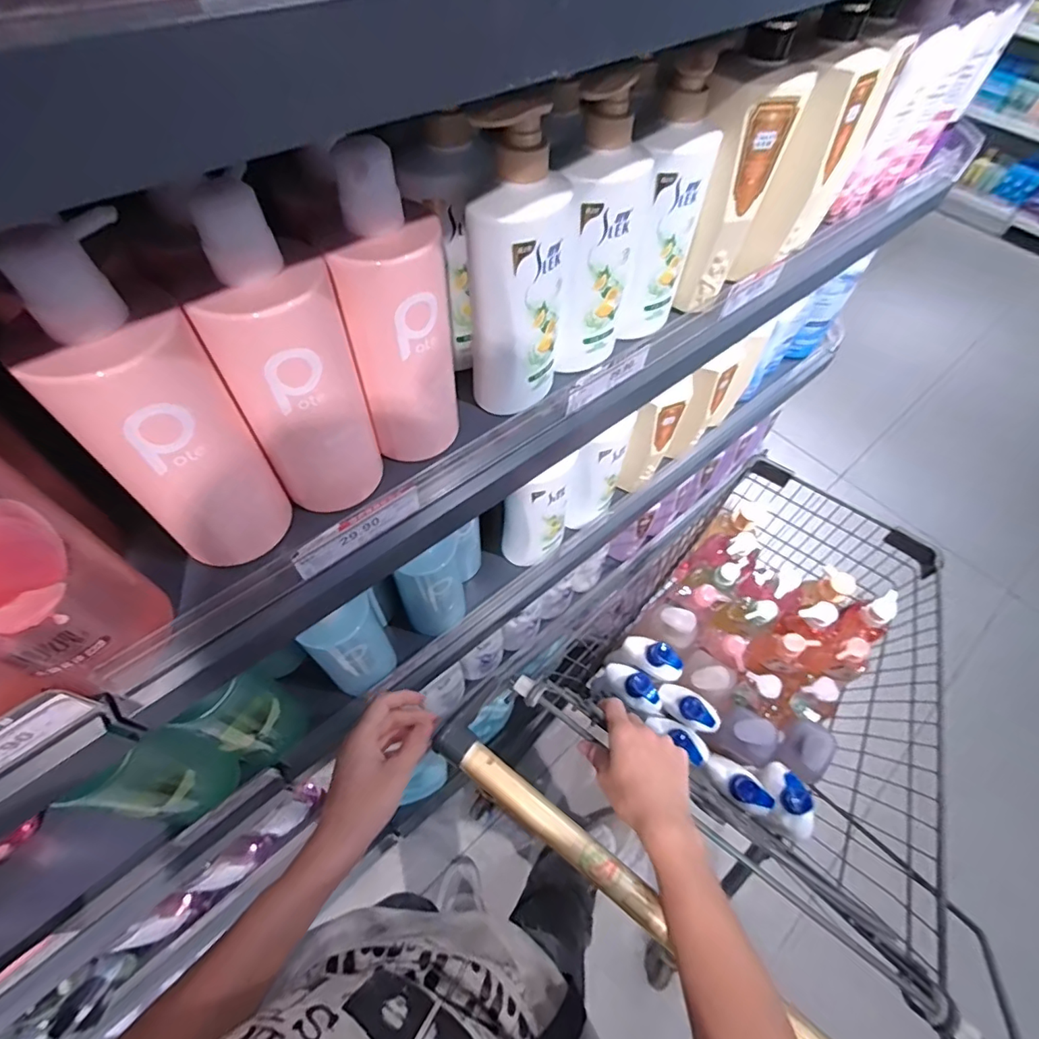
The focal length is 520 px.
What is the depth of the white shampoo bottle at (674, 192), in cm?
46.1
